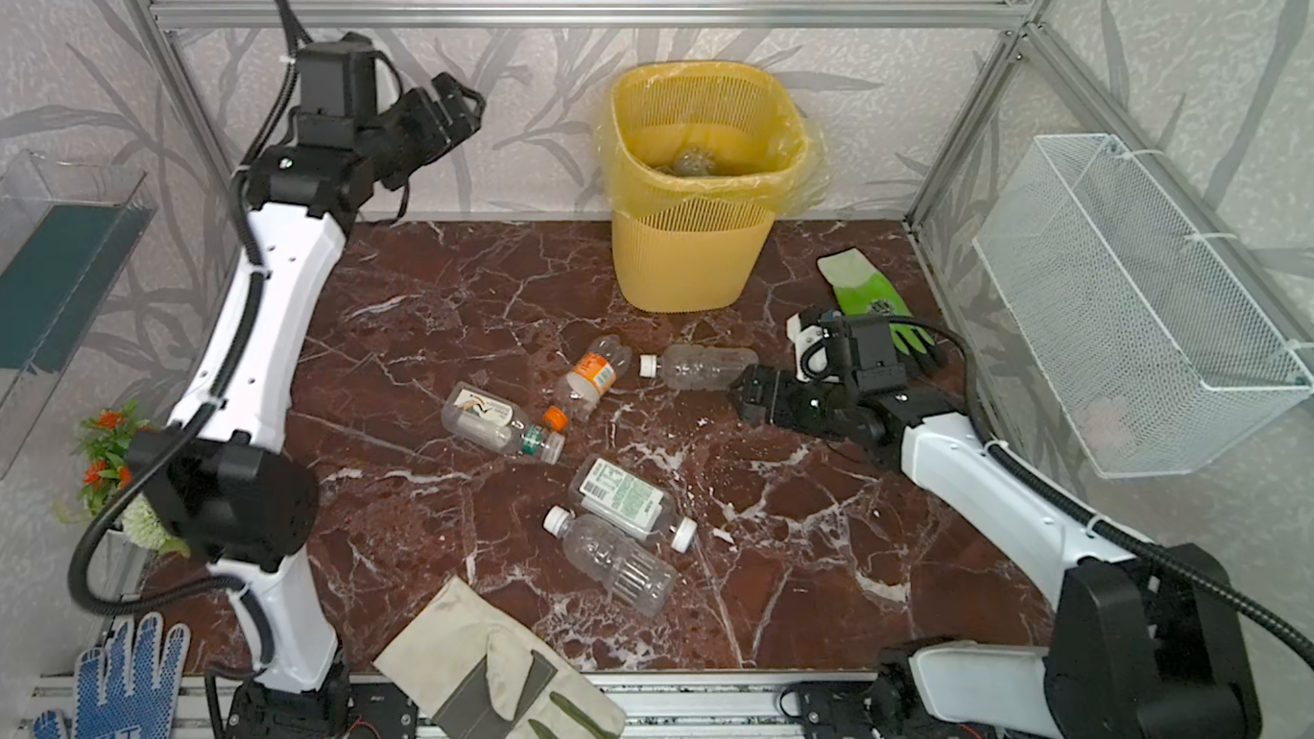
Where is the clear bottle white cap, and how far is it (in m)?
(695, 162), 1.072 m
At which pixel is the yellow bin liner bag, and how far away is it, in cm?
(720, 127), 109.8 cm
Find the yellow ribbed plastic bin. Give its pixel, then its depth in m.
(703, 154), 1.080 m
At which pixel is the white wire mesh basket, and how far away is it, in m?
(1153, 354), 0.652 m
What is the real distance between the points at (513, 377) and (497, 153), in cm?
38.9
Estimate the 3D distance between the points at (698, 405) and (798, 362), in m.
0.227
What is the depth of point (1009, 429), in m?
1.039
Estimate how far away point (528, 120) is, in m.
1.138
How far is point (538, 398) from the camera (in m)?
1.015
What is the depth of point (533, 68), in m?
1.066
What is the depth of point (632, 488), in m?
0.883
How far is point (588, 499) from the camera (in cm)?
88.3
